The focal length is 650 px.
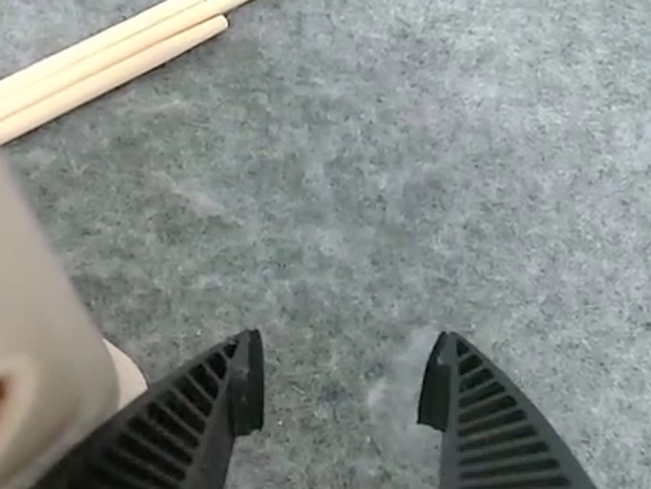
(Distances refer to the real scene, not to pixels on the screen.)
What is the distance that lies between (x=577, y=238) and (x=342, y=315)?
0.079 m

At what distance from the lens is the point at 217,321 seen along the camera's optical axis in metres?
0.172

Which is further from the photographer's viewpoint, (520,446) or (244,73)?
(244,73)

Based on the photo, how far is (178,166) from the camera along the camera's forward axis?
7.22 inches

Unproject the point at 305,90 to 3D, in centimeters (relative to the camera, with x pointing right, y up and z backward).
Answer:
(-0.6, 4.7, -19.9)

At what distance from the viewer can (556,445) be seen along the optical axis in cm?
10.0

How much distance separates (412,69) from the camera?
20.9cm

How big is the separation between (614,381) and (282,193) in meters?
0.109

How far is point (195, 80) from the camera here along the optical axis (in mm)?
193

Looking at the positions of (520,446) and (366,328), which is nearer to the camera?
(520,446)

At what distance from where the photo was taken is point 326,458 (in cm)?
16.7

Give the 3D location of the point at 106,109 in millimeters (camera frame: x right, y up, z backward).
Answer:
(-63, 39, -184)

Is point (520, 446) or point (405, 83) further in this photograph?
point (405, 83)

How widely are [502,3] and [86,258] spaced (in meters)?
0.161

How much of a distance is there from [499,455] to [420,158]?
0.116 meters

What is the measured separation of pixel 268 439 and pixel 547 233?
10.4cm

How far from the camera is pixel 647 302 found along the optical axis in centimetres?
20.0

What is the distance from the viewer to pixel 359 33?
0.687 feet

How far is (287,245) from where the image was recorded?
0.598 ft

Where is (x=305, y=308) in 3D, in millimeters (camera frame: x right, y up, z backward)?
(-6, -18, -178)

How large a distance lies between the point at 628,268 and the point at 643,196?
0.086 feet
